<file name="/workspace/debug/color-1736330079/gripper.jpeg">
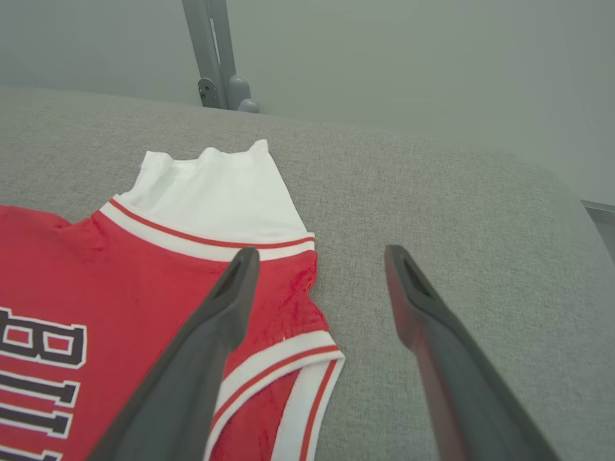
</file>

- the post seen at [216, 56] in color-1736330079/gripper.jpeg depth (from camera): 597 millimeters
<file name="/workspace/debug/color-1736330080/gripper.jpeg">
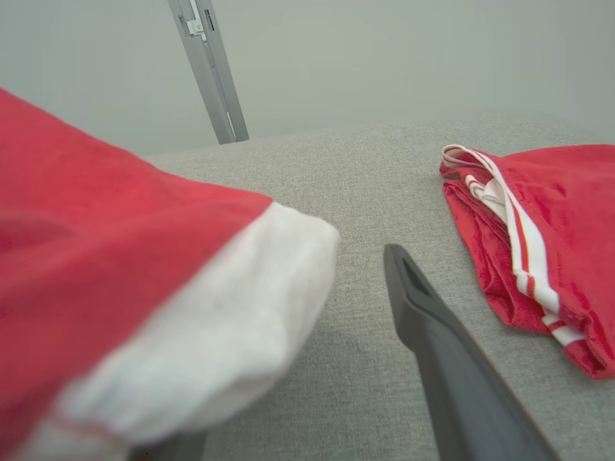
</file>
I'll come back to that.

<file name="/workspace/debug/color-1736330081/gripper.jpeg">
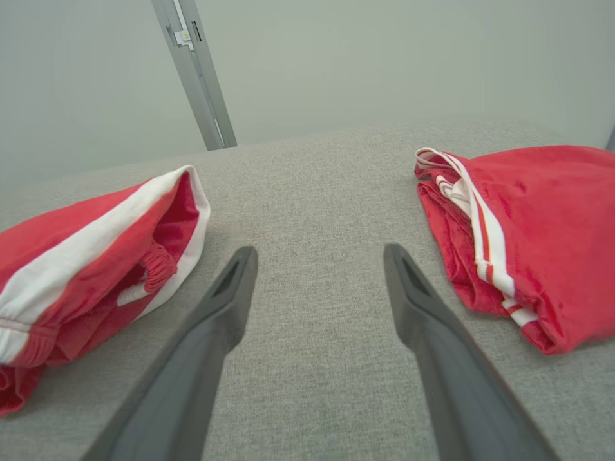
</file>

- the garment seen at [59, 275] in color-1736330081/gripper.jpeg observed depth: 139 millimeters
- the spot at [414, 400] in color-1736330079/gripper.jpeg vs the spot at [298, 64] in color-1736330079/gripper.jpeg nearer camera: the spot at [414, 400] in color-1736330079/gripper.jpeg
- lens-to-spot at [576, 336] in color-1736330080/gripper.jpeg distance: 143 millimeters
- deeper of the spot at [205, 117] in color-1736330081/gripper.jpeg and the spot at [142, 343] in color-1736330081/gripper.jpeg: the spot at [205, 117] in color-1736330081/gripper.jpeg
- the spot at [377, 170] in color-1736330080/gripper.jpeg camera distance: 298 millimeters
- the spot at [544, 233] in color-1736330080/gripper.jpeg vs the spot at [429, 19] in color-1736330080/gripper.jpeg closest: the spot at [544, 233] in color-1736330080/gripper.jpeg
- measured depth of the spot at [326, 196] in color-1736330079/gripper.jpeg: 273 millimeters
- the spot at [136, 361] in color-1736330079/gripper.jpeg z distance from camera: 183 millimeters
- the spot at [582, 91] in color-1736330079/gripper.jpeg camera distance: 525 millimeters
